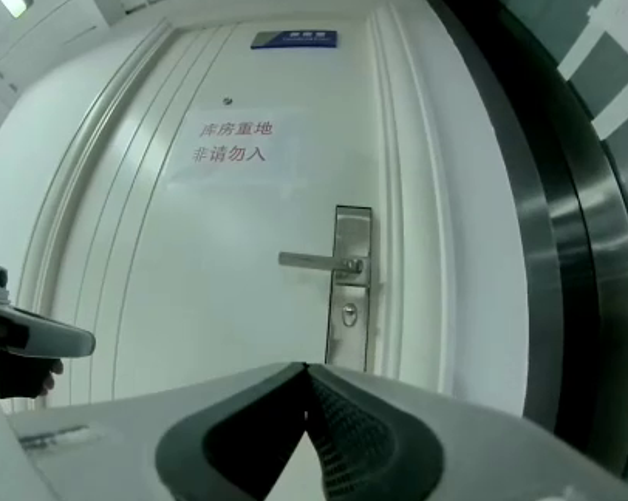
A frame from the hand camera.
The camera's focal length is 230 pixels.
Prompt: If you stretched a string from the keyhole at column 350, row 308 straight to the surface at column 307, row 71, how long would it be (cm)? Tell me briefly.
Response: 63.0 cm

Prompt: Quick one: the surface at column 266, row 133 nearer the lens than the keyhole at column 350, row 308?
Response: no

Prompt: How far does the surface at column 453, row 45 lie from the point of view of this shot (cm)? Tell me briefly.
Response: The camera is 56.6 cm from the surface at column 453, row 45.

